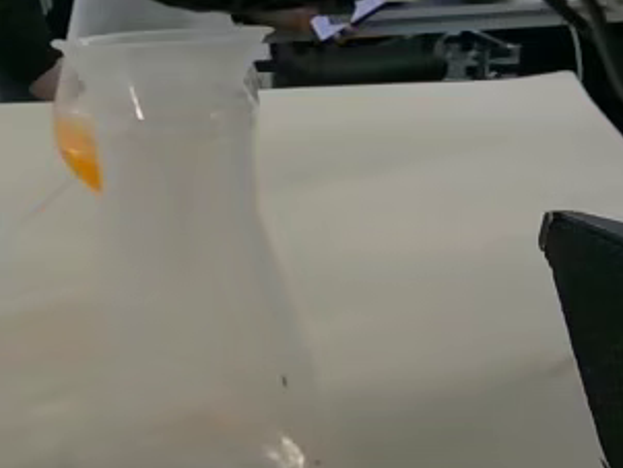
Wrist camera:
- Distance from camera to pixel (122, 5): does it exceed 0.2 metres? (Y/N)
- Y
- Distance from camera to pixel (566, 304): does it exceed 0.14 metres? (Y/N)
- N
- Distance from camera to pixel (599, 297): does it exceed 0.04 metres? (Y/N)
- Y
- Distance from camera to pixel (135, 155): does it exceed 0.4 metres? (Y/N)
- N
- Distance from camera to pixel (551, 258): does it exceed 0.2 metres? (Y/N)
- N
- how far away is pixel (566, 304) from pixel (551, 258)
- about 0.009 metres
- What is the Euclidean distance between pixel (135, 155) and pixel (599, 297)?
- about 0.143 metres
